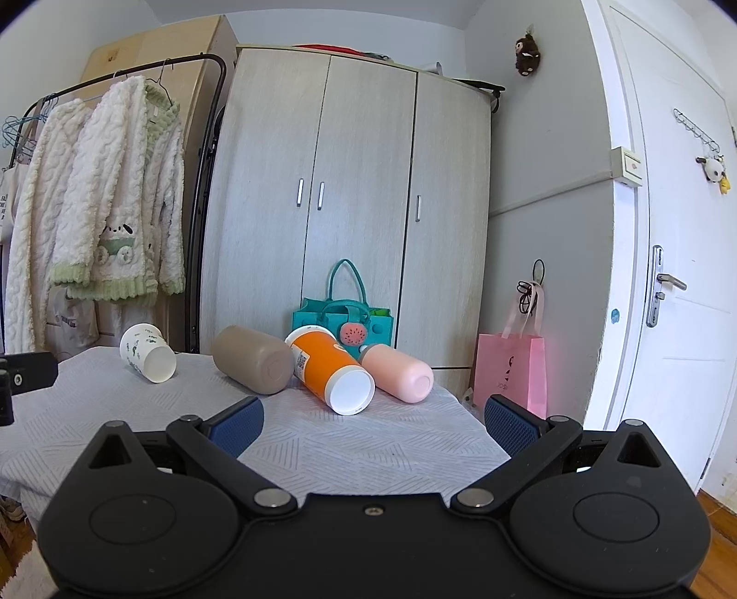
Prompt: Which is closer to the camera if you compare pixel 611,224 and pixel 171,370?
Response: pixel 171,370

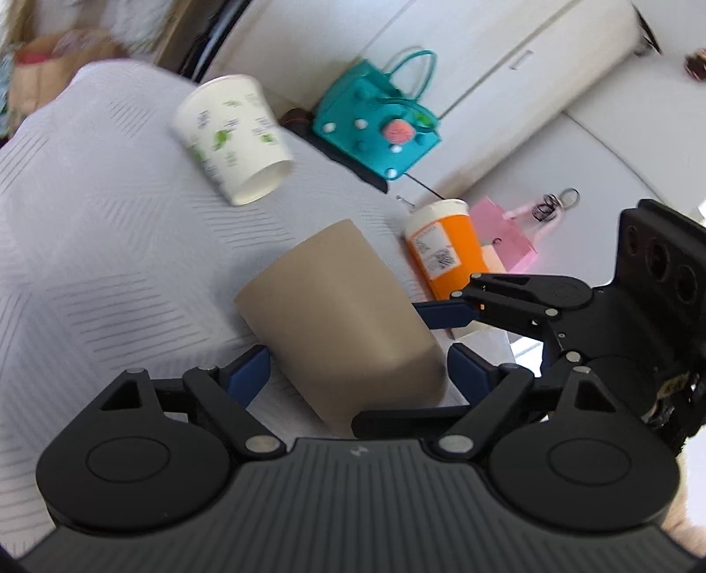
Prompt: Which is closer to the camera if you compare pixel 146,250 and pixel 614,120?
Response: pixel 146,250

